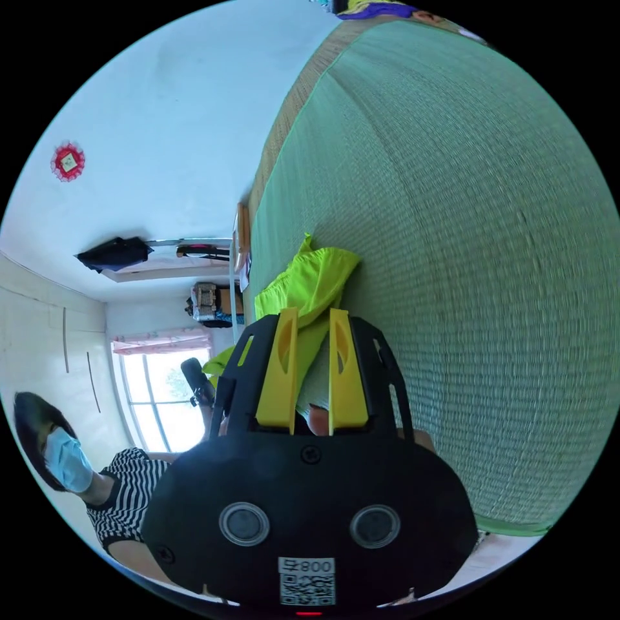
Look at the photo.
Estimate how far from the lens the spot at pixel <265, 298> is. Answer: roughly 83.3 cm
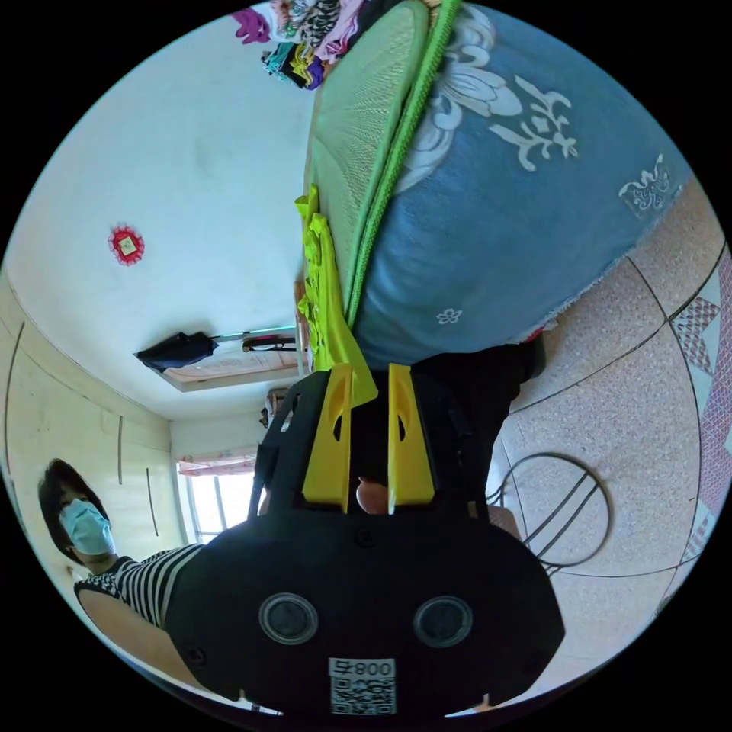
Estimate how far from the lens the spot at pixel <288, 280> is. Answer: roughly 189.6 cm
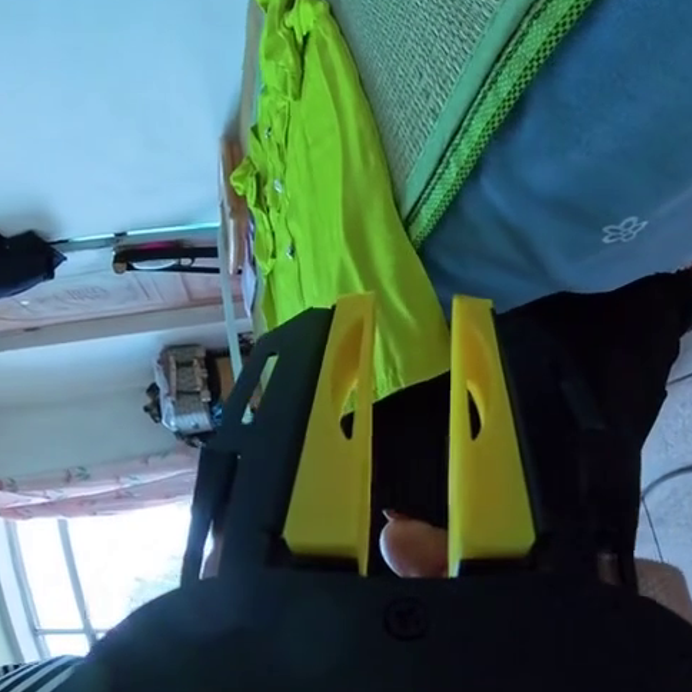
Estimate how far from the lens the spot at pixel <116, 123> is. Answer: roughly 157.9 cm
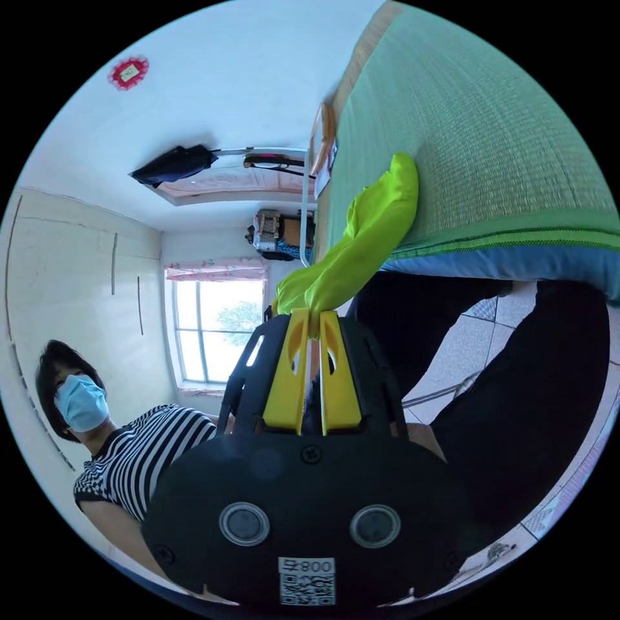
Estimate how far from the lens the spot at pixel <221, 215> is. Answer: roughly 335.1 cm
